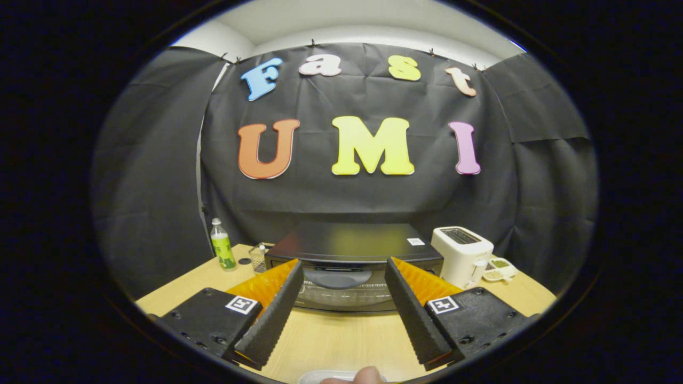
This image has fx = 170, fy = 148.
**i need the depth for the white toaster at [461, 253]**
The white toaster at [461, 253] sits about 0.307 meters away.

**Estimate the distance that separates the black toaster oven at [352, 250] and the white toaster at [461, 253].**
Roughly 0.258 meters in a straight line.

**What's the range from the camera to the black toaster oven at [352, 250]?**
About 0.298 meters from the camera.

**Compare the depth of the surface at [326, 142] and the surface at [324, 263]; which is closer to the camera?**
The closer one is the surface at [324, 263].

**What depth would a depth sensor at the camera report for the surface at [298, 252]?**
It's about 0.285 meters away.

